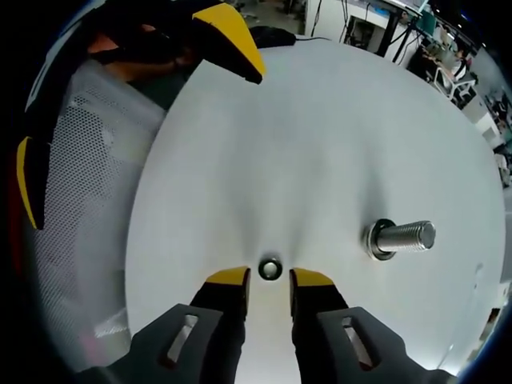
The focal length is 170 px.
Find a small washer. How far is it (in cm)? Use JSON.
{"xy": [271, 270], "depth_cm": 12.5}
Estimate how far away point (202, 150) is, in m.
0.159
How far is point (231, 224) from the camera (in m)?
0.137
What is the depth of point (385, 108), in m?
0.162
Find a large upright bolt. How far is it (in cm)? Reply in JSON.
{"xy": [400, 237], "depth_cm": 8.3}
